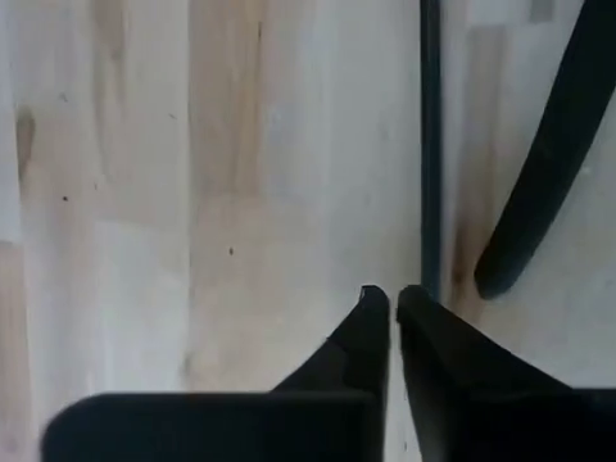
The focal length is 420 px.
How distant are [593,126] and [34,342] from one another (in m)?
0.23

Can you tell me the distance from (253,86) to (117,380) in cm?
12.8

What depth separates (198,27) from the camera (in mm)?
141

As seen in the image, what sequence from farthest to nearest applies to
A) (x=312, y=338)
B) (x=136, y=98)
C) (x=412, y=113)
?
(x=136, y=98)
(x=312, y=338)
(x=412, y=113)

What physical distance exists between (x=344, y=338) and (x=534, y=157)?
6.9 cm

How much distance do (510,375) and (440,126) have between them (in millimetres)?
73

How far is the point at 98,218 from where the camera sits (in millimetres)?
170

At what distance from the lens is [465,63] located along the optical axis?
106 millimetres

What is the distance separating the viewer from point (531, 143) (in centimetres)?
10.1

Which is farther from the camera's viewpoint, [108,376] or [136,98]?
[108,376]

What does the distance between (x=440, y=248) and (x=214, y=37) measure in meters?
0.10

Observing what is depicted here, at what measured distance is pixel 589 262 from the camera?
0.10 metres

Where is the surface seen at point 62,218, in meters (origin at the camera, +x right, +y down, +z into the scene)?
(-0.098, -0.005, 0.179)

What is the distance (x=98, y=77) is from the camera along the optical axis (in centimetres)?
16.3

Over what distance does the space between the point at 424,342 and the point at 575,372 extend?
60 mm

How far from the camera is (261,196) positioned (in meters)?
0.14

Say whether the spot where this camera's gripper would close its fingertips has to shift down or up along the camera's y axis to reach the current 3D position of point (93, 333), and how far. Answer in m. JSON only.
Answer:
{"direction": "down", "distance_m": 0.023}

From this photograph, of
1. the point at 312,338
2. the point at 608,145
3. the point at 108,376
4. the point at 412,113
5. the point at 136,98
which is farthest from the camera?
the point at 108,376

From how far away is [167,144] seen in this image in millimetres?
152

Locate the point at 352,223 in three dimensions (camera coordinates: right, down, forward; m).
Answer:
(0.014, -0.002, 0.125)

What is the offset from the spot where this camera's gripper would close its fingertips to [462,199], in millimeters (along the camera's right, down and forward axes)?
(20, -27, 3)

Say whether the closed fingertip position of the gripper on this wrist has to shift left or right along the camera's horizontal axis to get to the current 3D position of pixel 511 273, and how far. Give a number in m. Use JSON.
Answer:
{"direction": "right", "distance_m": 0.031}

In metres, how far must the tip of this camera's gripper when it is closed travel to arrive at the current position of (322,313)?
0.03

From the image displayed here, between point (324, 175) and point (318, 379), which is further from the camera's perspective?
point (324, 175)

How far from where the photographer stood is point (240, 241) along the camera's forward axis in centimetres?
14.3

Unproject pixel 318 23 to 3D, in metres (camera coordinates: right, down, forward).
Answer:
(0.004, -0.061, 0.123)

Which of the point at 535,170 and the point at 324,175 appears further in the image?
the point at 324,175
